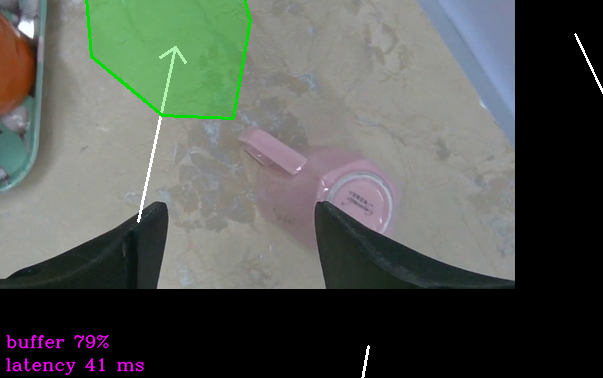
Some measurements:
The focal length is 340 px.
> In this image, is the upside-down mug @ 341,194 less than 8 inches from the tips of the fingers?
Yes.
